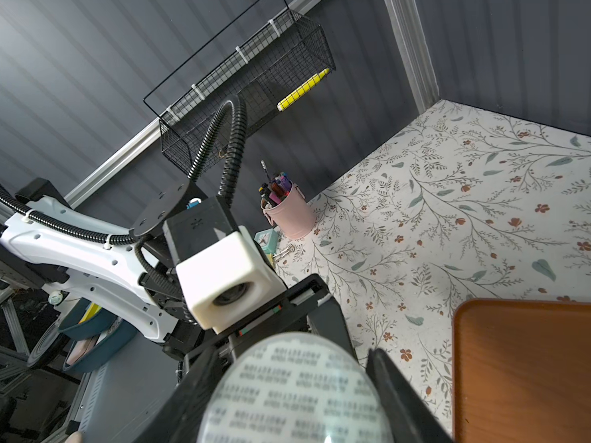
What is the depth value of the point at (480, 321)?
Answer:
0.357 m
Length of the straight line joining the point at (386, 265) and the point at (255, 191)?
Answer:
0.424 m
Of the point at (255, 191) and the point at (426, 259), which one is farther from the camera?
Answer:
The point at (255, 191)
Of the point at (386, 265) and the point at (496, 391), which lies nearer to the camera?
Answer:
The point at (496, 391)
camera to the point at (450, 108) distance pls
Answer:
0.657 m
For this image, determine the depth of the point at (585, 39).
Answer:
0.361 m
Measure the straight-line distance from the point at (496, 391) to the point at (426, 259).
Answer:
0.191 m
